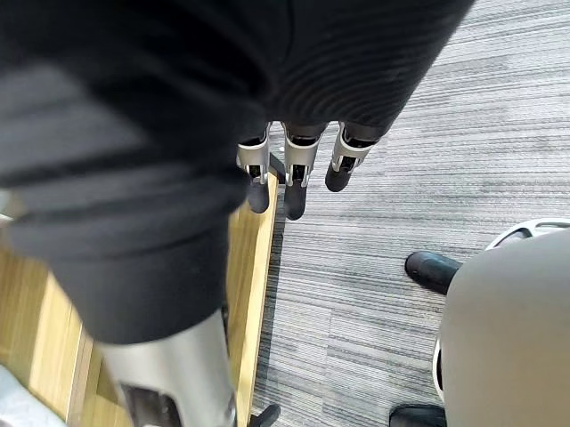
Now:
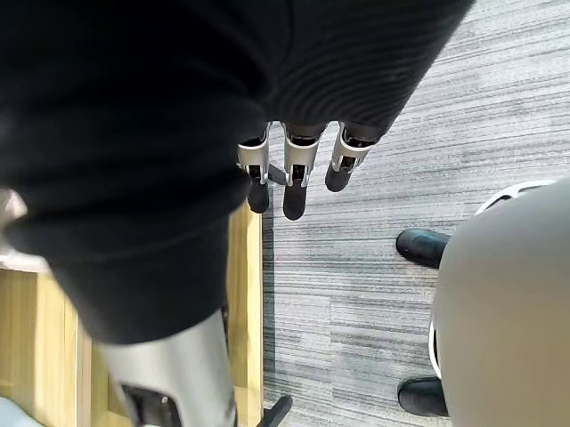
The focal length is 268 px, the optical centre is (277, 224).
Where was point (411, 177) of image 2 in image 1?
[428, 200]
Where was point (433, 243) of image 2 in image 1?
[443, 268]
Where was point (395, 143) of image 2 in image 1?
[416, 165]
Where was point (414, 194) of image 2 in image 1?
[429, 217]
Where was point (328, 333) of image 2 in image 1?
[325, 345]
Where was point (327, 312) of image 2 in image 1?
[327, 325]
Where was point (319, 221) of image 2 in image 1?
[329, 232]
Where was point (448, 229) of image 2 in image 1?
[460, 256]
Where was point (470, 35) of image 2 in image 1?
[503, 68]
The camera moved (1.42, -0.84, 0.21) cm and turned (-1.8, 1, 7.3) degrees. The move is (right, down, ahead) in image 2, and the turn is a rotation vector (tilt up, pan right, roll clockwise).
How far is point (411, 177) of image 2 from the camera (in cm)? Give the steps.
In image 1: (428, 200)
Lens distortion: small
With the camera's turn undone = (428, 200) rotated by (1.8, -1, -7.3) degrees = (418, 173)
Shift in x = 418 - 411 = 7 px, too small to triangulate
Depth ≈ 53.9 cm
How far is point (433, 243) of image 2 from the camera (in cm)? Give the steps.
In image 1: (443, 268)
Lens distortion: small
With the camera's turn undone = (443, 268) rotated by (1.8, -1, -7.3) degrees = (440, 238)
Shift in x = 440 - 433 = 7 px, too small to triangulate
Depth ≈ 49.3 cm
